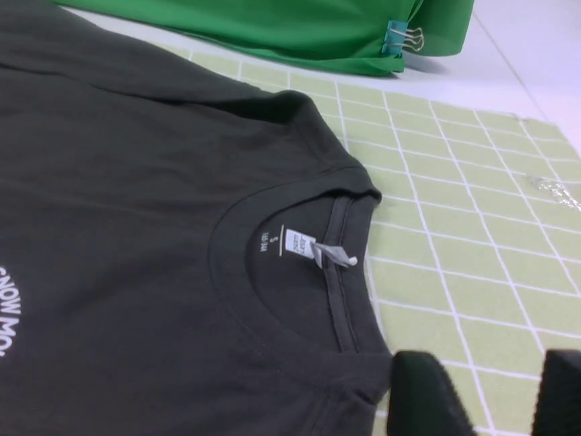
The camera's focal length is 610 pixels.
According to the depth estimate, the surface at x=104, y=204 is 14.9 in from the camera.
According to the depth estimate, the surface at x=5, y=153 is 15.5 in from the camera.
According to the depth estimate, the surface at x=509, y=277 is 16.7 in from the camera.
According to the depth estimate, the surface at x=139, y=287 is 12.9 in from the camera.
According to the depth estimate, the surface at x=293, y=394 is 11.7 in from the camera.
